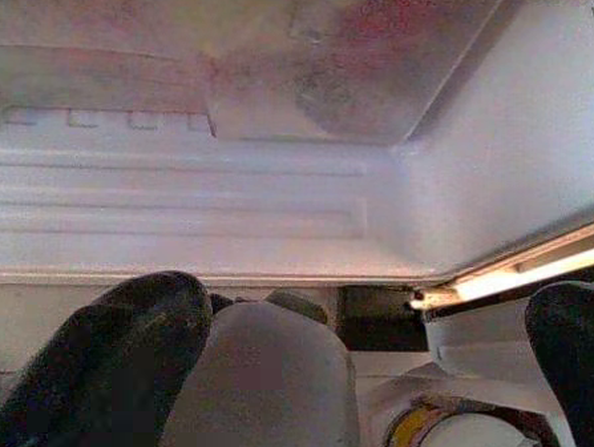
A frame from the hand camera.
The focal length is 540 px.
[request] How far is the spot at pixel [366, 145] from where the picture was taken? Answer in inches. Reply in plain English.
[reply] 16.8 inches from the camera.
[request] How much is the distance from the spot at pixel [330, 250] to the spot at pixel [105, 85]? Answer in inches. Reply in plain English.
[reply] Just about 7.9 inches.
[request] Estimate depth: the spot at pixel [105, 85]. Answer in inches. Reply in plain English.
[reply] 13.8 inches, roughly.
[request] Straight-line distance, the spot at pixel [148, 214] to the spot at pixel [366, 145]? Answer in inches. Reply in plain English.
[reply] About 7.1 inches apart.
